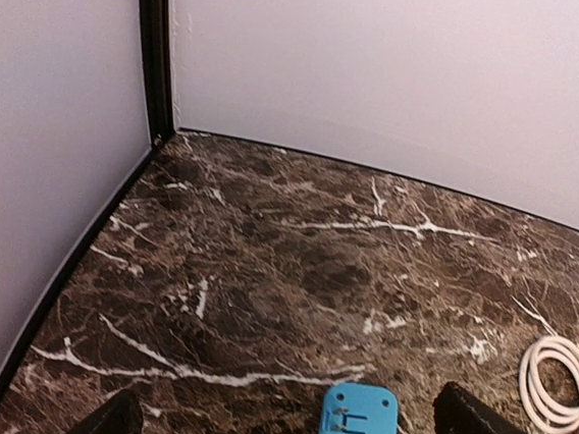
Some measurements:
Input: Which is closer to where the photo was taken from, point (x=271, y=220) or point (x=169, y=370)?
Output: point (x=169, y=370)
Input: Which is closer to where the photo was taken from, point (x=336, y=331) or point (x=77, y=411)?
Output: point (x=77, y=411)
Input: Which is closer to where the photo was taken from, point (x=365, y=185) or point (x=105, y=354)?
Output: point (x=105, y=354)
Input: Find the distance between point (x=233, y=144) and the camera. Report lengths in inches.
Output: ~18.2 inches
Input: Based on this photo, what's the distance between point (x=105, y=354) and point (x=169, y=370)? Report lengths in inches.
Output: ~2.2 inches
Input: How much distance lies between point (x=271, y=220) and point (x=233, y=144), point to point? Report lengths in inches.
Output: ~5.8 inches
